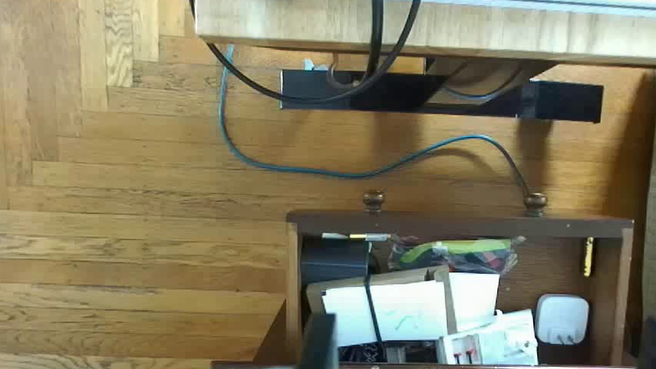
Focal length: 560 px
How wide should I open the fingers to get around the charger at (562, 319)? 6.6 cm
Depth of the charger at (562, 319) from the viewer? 67.6 cm
